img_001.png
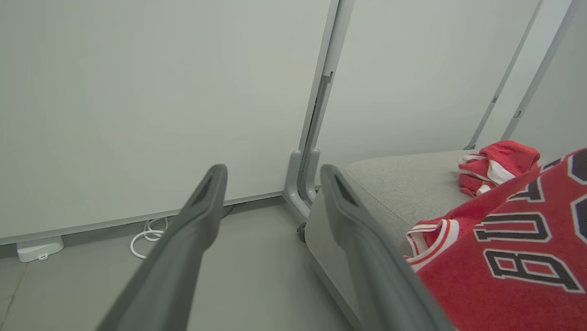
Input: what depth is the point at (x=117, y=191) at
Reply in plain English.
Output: The estimated depth of the point at (x=117, y=191) from the camera is 59.8cm.
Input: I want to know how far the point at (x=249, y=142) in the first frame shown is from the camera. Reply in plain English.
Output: Along the camera's viewing axis, the point at (x=249, y=142) in the first frame shown is 72.2cm out.
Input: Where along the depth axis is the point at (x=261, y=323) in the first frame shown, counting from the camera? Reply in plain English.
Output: In camera coordinates, the point at (x=261, y=323) in the first frame shown has a depth of 56.1cm.
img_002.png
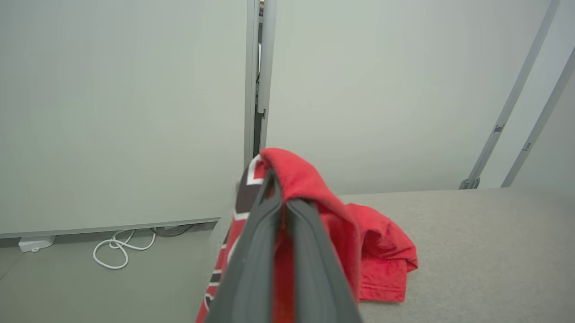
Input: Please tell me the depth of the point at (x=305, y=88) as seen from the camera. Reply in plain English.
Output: The point at (x=305, y=88) lies at roughly 67.1cm from the camera.
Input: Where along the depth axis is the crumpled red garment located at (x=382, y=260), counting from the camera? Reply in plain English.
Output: From the viewpoint of this photo, the crumpled red garment located at (x=382, y=260) is 30.6cm away.
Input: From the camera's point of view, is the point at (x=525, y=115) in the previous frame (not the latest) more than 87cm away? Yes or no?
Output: Yes
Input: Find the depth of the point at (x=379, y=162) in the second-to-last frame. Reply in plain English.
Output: The estimated depth of the point at (x=379, y=162) in the second-to-last frame from the camera is 58.3cm.
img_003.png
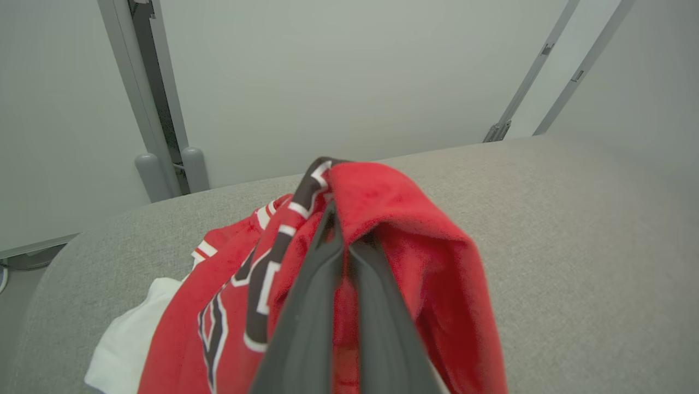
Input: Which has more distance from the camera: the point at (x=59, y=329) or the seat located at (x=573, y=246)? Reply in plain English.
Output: Of the pair the seat located at (x=573, y=246) and the point at (x=59, y=329), the one farther out is the seat located at (x=573, y=246).
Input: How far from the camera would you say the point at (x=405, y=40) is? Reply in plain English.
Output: From the viewpoint of this photo, the point at (x=405, y=40) is 56.9cm away.
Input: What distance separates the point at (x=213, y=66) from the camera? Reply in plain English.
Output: From the lens, the point at (x=213, y=66) is about 44.0cm away.
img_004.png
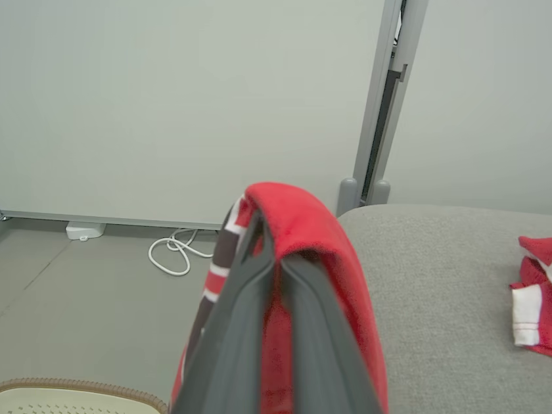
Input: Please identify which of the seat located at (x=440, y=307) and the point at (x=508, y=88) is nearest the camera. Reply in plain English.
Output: In the comparison between the seat located at (x=440, y=307) and the point at (x=508, y=88), the closer to the camera is the seat located at (x=440, y=307).
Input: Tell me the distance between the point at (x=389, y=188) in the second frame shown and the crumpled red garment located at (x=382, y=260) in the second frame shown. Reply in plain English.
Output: A straight line from the point at (x=389, y=188) in the second frame shown to the crumpled red garment located at (x=382, y=260) in the second frame shown would be 73.2cm long.
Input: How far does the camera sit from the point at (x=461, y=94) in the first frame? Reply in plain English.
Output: From the lens, the point at (x=461, y=94) in the first frame is about 110.6cm away.
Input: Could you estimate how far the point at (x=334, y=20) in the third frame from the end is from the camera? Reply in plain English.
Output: The distance from the camera to the point at (x=334, y=20) in the third frame from the end comes out to 59.7cm.
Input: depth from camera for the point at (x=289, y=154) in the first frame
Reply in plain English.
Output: From the lens, the point at (x=289, y=154) in the first frame is about 82.2cm away.
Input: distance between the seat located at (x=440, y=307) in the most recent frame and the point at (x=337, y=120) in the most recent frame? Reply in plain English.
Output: Going straight from the seat located at (x=440, y=307) in the most recent frame to the point at (x=337, y=120) in the most recent frame covers 47.3cm.
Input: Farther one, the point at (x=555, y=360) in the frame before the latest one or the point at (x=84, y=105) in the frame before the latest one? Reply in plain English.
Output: For the point at (x=555, y=360) in the frame before the latest one versus the point at (x=84, y=105) in the frame before the latest one, the deeper object is the point at (x=84, y=105) in the frame before the latest one.
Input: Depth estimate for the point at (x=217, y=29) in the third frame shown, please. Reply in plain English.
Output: Seen from the camera, the point at (x=217, y=29) in the third frame shown lies at a depth of 40.5cm.
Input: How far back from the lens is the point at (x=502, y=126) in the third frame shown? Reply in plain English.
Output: The point at (x=502, y=126) in the third frame shown appears at a camera distance of 102.1cm.
